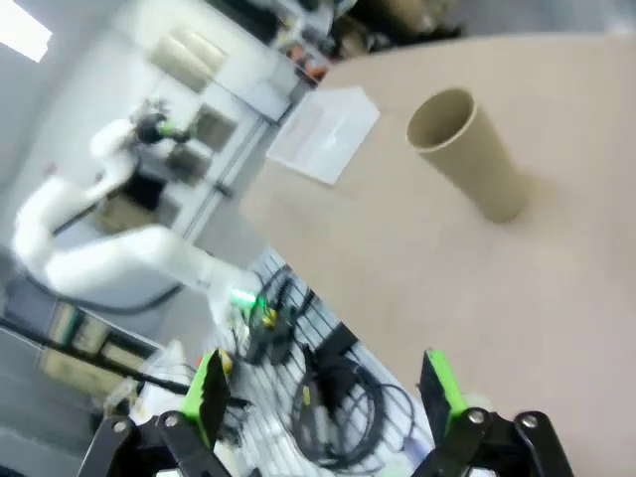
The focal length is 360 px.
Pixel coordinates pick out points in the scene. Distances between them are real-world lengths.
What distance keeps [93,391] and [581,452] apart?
1.53 meters

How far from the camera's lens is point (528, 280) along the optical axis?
1.138ft

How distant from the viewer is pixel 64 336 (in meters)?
0.91

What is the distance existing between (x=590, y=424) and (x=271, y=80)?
14.469 feet

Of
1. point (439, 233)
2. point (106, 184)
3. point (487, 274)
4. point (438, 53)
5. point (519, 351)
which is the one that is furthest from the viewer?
point (106, 184)

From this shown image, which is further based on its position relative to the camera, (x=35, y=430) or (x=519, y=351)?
(x=35, y=430)

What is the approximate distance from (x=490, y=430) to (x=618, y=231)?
13.07 inches

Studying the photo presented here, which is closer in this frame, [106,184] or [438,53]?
[438,53]

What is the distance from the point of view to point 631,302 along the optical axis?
0.811ft

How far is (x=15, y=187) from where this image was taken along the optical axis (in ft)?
9.93

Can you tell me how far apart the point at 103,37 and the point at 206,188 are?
2.21m

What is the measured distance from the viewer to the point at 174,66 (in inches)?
135.37

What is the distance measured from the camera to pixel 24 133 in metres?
2.71

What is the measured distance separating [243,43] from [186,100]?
3.149ft

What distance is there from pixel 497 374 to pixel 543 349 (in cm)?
5.5

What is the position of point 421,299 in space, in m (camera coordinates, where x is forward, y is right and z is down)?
(0.448, 0.129, 0.060)

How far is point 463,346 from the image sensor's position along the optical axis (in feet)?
1.23

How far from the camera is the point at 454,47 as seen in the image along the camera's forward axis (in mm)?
627

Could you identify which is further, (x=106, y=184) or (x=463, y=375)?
(x=106, y=184)

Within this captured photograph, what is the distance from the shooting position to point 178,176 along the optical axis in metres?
3.84

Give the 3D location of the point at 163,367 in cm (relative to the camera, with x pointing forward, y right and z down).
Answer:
(119.3, -57.4, 41.8)

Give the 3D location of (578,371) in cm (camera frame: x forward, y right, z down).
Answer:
(26.4, 24.1, 11.1)

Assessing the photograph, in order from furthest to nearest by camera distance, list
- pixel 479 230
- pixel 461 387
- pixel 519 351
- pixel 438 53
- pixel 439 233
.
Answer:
pixel 438 53
pixel 439 233
pixel 479 230
pixel 461 387
pixel 519 351
